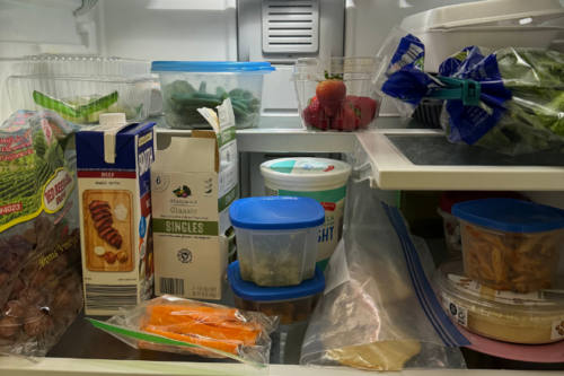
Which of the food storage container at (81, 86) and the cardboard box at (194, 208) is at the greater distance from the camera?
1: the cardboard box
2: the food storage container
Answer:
2
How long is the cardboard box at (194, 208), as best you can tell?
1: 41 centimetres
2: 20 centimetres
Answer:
2
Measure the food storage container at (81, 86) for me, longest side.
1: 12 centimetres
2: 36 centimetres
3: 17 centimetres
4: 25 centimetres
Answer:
3
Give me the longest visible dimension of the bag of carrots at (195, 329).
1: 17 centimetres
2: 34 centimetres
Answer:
1
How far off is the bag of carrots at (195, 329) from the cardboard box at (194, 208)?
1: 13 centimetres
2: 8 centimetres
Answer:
1
